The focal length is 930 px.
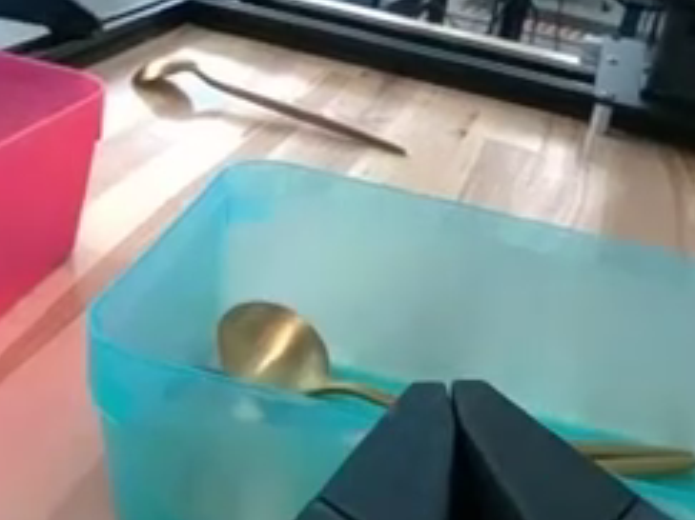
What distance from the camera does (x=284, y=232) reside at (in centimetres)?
31.6

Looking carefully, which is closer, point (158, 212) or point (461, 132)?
point (158, 212)

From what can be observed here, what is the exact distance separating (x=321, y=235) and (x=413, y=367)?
2.27 inches

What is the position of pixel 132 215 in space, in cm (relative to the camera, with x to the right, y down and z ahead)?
(-9.4, -1.9, 41.1)

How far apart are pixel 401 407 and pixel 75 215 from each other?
288 mm

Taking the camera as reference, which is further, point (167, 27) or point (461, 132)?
point (167, 27)

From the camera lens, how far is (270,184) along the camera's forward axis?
0.307 m

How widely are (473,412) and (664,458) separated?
0.233m

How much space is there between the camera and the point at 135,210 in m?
0.416

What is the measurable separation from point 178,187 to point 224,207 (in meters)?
0.153

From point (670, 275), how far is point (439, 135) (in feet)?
0.938

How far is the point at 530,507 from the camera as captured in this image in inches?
2.86

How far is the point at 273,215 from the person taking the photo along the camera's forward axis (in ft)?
1.028

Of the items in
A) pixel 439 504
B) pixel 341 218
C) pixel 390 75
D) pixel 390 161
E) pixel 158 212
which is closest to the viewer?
pixel 439 504

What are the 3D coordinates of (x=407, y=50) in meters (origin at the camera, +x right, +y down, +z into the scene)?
(0.043, -0.150, 0.664)

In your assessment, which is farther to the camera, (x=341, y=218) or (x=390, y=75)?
(x=390, y=75)

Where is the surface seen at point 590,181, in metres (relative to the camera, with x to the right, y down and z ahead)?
(0.143, -0.046, 0.540)

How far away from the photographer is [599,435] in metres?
0.318

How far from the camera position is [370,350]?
32.9 centimetres

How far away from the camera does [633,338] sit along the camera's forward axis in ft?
1.009

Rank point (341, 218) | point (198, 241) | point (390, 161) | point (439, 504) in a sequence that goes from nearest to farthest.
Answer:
point (439, 504), point (198, 241), point (341, 218), point (390, 161)

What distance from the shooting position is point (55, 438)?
27.5 centimetres

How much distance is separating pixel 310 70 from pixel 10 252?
0.363m
